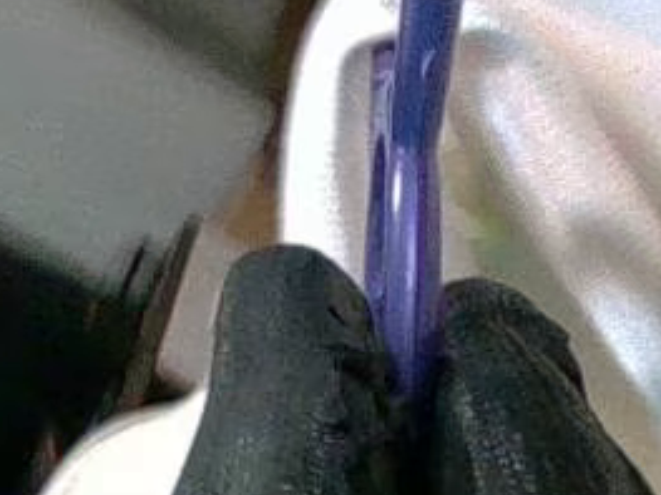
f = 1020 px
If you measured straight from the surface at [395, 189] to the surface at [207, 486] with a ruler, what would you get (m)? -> About 0.035 m apart.
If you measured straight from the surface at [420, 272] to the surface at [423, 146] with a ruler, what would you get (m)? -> About 0.012 m apart.
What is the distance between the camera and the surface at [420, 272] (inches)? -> About 3.4 in.
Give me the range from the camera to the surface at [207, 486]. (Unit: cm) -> 6.6 cm.
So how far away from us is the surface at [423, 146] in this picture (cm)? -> Estimated at 9.2 cm.
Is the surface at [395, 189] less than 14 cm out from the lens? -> yes
